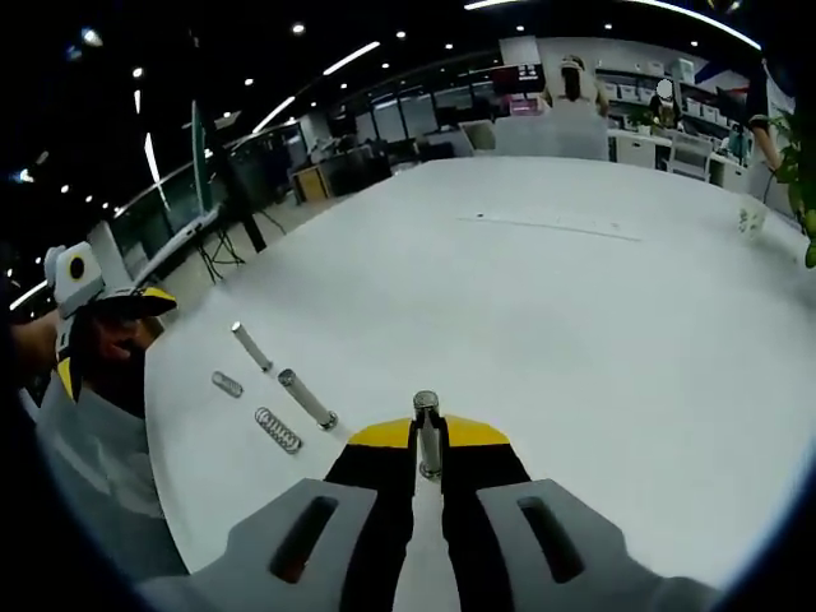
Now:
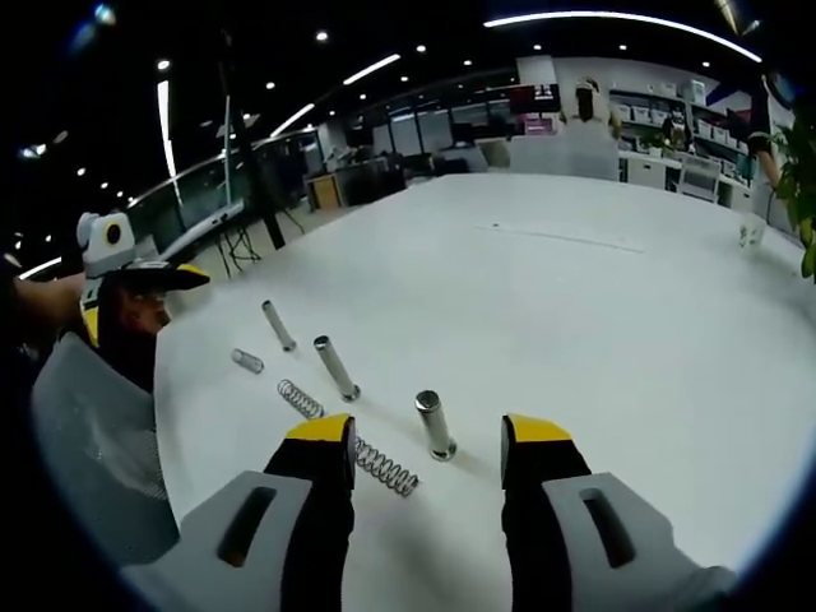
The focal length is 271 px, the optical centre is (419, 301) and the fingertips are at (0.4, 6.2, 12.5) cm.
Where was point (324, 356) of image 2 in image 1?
[291, 390]
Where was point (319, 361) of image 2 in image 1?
[288, 394]
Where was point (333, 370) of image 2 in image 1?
[303, 402]
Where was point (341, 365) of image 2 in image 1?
[311, 396]
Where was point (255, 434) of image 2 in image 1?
[239, 465]
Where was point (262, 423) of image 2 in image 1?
[247, 452]
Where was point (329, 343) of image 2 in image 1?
[295, 377]
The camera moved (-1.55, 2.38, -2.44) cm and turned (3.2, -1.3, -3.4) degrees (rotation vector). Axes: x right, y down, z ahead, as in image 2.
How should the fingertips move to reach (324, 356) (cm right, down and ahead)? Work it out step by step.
Match in image 1: (291, 390)
Lens distortion: too large to triangulate
Depth by eye ≈ 17.2 cm
Right of the camera ≈ -6.4 cm
Down from the camera ≈ 3.7 cm
Offset = (right, down, depth) - fingertips = (-6.4, 3.7, 17.2) - (0.4, 6.2, 12.5) = (-6.8, -2.5, 4.7) cm
If I closed now, would that point be between the fingertips? no
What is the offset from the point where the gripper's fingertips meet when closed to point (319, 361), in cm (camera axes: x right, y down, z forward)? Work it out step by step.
Match in image 1: (288, 394)
Lens distortion: too large to triangulate
Depth by eye ≈ 24.3 cm
Right of the camera ≈ -9.6 cm
Down from the camera ≈ 5.7 cm
Offset = (right, down, depth) - fingertips = (-9.6, 5.7, 24.3) - (0.4, 6.2, 12.5) = (-10.0, -0.5, 11.8) cm
If I closed now, would that point be between the fingertips? no
